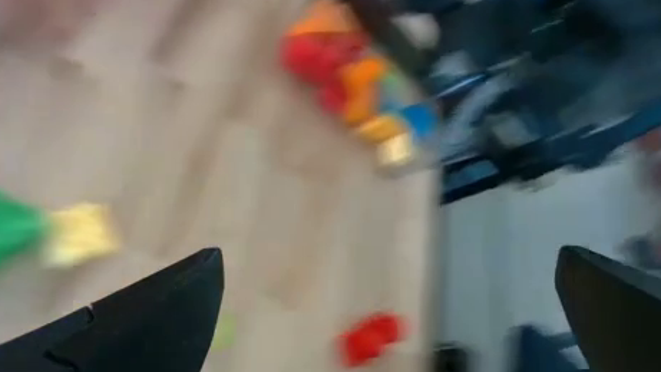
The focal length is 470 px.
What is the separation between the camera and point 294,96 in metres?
0.51

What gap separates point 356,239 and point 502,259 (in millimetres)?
2250

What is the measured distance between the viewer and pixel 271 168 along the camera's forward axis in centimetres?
45.6

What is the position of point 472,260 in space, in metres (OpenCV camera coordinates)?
(0.716, 0.375, 2.309)

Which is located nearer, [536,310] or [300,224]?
[300,224]

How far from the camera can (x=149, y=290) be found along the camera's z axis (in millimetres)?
83

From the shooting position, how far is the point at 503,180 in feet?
2.84

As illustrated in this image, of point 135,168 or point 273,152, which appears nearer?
point 135,168

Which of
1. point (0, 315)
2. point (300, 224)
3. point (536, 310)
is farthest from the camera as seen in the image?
point (536, 310)

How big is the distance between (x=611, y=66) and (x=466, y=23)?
138mm

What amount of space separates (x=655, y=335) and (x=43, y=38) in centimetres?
39.7

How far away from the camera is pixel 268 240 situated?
426 millimetres

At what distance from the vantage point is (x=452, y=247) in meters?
2.21

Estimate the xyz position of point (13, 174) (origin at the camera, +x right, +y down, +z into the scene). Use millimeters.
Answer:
(-200, -7, 300)

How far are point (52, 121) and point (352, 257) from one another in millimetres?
297

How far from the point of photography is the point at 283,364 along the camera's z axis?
39.2 centimetres

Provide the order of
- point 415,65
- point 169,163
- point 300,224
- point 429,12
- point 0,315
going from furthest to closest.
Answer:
point 415,65
point 429,12
point 300,224
point 169,163
point 0,315

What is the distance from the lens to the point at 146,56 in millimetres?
398

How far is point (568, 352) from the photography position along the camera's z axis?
4.825 ft

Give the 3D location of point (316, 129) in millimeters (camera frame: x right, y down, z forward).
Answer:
(-15, -63, 522)

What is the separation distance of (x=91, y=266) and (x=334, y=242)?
23.5 cm

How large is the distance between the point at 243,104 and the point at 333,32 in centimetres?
15.2

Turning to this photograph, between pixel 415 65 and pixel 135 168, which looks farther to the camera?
pixel 415 65
